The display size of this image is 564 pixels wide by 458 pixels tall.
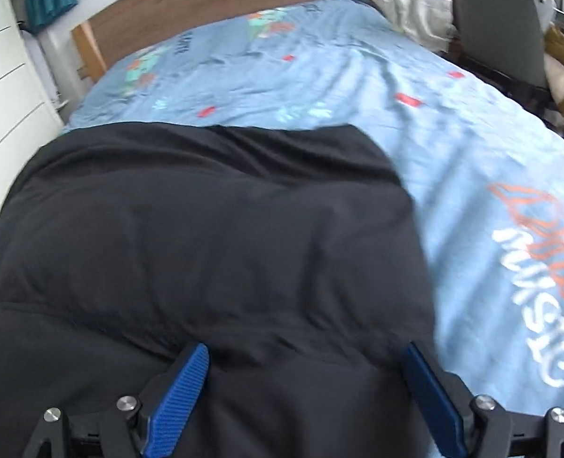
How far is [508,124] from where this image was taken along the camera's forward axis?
0.323 metres

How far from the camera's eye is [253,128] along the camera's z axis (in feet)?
0.687

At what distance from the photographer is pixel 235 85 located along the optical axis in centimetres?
58.8

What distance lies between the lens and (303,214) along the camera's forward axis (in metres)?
0.142

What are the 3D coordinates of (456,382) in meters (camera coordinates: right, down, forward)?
(0.053, 0.046, 0.068)

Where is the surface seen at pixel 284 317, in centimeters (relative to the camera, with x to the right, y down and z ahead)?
(0.1, 3.5, 11.1)

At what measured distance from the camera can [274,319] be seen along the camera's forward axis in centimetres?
11.0

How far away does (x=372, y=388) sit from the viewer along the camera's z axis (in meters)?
0.097

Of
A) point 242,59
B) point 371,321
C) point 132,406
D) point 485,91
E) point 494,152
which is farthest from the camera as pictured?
point 242,59

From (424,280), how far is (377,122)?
289 millimetres

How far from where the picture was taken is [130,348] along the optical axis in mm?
104

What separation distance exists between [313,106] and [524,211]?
0.331 meters

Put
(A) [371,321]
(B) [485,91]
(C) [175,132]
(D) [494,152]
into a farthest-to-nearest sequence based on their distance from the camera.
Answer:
(B) [485,91] → (D) [494,152] → (C) [175,132] → (A) [371,321]

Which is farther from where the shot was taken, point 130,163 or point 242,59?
point 242,59

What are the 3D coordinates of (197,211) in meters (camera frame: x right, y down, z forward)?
(-0.042, -0.009, 0.138)

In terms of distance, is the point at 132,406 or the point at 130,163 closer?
the point at 132,406

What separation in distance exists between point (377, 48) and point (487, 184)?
1.965 ft

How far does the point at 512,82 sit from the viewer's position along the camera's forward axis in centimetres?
67.8

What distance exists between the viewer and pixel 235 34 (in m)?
0.927

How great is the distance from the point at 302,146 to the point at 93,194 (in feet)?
0.465

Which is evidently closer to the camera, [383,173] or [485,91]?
[383,173]

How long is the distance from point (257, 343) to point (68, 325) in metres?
0.089

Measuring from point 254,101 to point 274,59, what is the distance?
0.937 ft
